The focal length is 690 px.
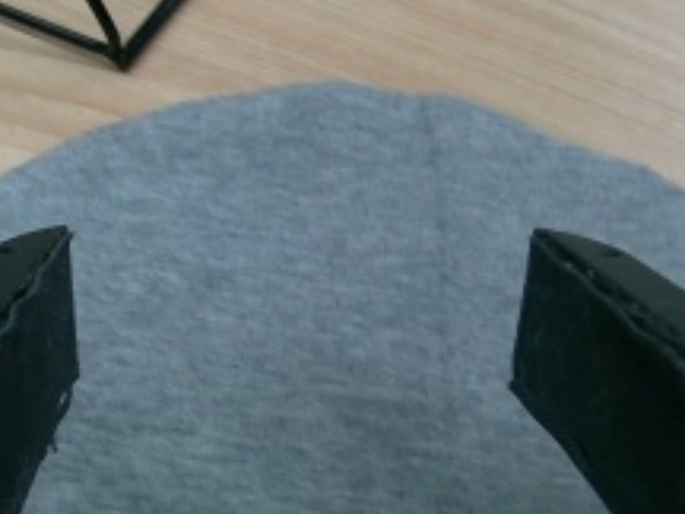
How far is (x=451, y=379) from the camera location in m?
0.139

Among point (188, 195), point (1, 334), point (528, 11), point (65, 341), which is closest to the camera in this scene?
point (1, 334)

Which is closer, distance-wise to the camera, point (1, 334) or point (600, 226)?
point (1, 334)

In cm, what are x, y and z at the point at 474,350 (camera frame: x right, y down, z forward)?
(2.5, 1.8, 14.2)

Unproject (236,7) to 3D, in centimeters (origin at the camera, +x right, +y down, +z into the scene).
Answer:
(-3.0, -7.0, 18.8)

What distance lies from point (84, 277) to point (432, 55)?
111 millimetres

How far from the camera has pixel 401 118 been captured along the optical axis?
16.6 centimetres

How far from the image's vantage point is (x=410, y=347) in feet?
0.462

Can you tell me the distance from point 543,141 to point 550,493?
7.9cm

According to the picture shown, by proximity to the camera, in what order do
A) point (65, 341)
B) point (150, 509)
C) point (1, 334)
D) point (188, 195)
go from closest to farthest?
point (1, 334) → point (65, 341) → point (150, 509) → point (188, 195)

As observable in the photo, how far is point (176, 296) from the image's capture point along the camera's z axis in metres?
0.137

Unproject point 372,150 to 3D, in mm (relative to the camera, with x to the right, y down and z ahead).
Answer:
(6, -25, 161)

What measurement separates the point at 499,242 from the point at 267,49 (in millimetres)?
79

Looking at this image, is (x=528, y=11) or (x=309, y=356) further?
(x=528, y=11)

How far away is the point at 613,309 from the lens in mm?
80

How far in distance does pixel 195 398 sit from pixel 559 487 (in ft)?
0.222

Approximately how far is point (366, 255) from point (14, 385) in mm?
89

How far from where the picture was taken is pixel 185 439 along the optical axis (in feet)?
0.408

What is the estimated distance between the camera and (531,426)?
13.7 centimetres

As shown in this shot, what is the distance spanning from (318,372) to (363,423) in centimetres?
1.2

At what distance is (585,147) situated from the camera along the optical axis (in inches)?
7.13

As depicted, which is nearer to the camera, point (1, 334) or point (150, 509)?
point (1, 334)

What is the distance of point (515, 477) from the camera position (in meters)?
0.132
